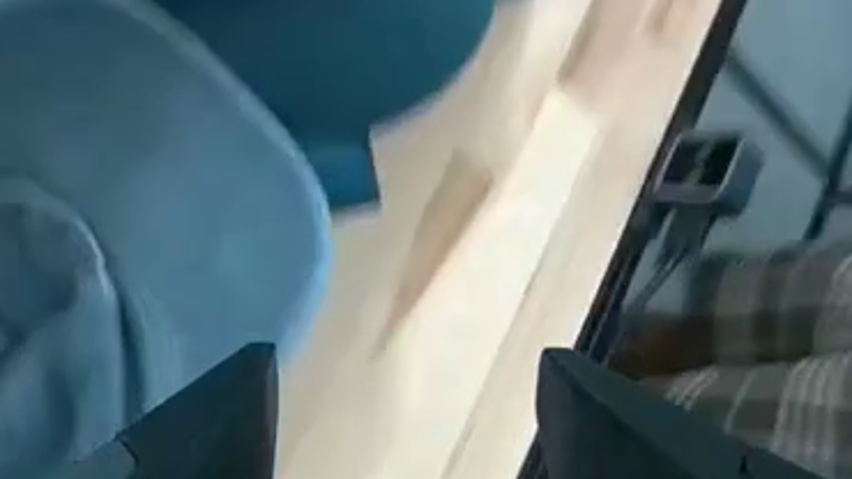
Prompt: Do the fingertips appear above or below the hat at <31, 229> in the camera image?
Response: In the camera image, the fingertips are below the hat at <31, 229>.

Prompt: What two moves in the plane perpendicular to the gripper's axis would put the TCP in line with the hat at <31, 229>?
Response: Move 13.1 cm to the left and 2.9 cm down.

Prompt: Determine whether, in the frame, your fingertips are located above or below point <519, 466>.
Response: In the frame, the fingertips are above point <519, 466>.

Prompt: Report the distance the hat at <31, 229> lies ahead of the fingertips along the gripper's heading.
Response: 16.5 cm from the fingertips.

